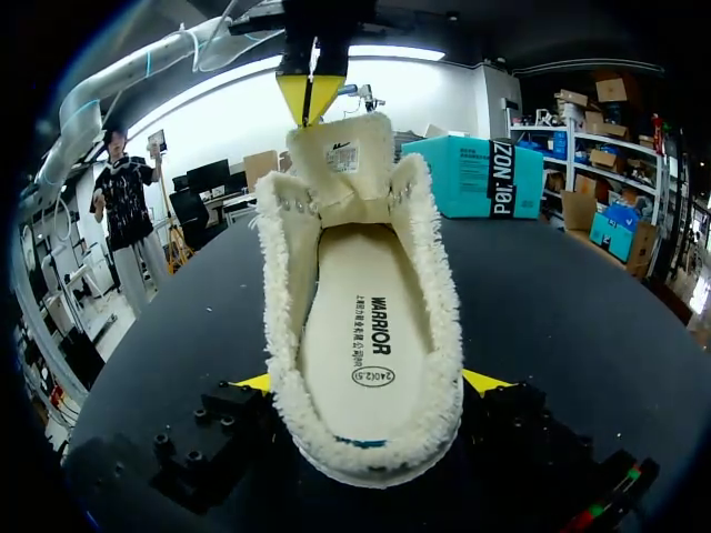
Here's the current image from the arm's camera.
the point at [322, 178] z distance from camera = 0.14 m.
the point at [391, 380] z-depth = 0.09 m.
real distance the point at [287, 408] to the point at [322, 178] = 0.13 m.
range the point at [391, 380] to the point at [492, 132] = 3.67 m.
camera range to the point at [492, 132] = 2.47 m.
